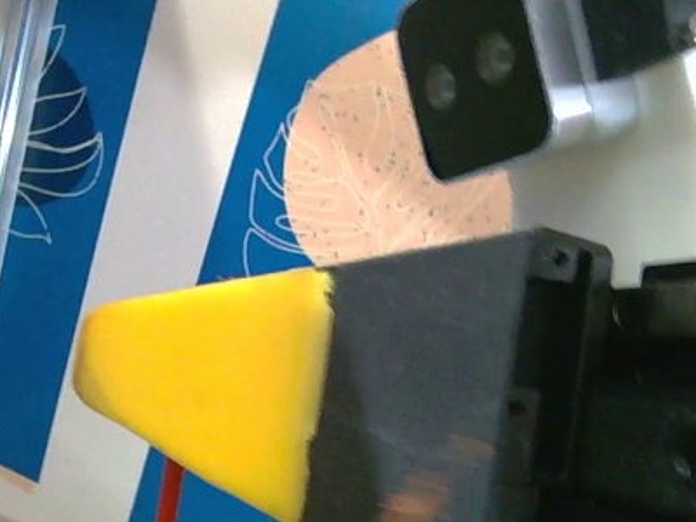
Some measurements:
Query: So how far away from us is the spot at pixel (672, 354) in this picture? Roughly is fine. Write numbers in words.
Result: One hundred fourteen millimetres
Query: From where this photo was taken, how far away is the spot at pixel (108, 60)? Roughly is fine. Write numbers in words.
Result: Six hundred thirty millimetres
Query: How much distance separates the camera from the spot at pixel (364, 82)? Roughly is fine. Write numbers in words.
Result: Five hundred ninety-four millimetres
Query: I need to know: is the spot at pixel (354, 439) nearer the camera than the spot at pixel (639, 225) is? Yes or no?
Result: Yes
